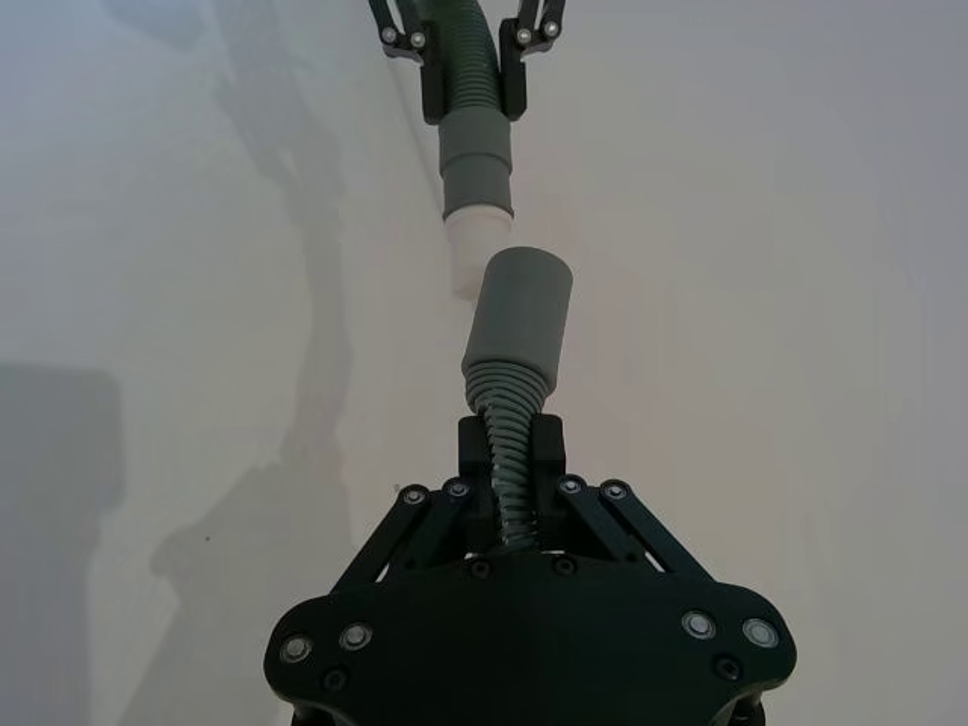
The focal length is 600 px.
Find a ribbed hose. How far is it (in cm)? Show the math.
Position in the image: (469, 53)
Edges: (443, 59), (493, 44)
Size in pixels = sqrt((493 - 443)^2 + (59 - 44)^2) = 52 px
Physical size: about 1.9 cm
Distance from the camera = focal length * physical size / size in pixels = 600 * 1.9 / 52 = 21.9 cm
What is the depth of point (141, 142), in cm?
25.1
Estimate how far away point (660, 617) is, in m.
0.103
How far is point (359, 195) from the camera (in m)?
0.357
